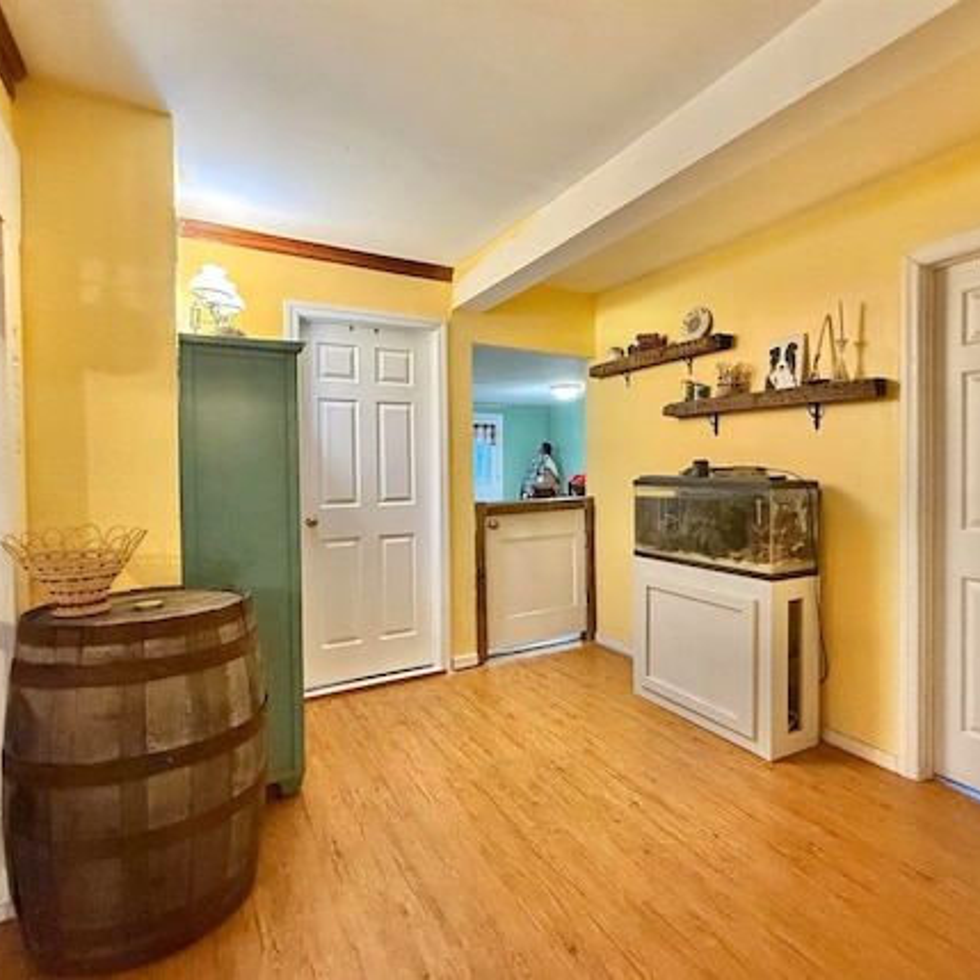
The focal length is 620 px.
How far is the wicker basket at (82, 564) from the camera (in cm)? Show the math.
Edges: (2, 548), (146, 531)
Physical size ≈ 34.1 cm
Apparent size = √((146 − 2)² + (548 − 531)²) = 145 px
Distance = focal length × physical size ÷ apparent size = 620 × 34.1 ÷ 145 = 145.8 cm
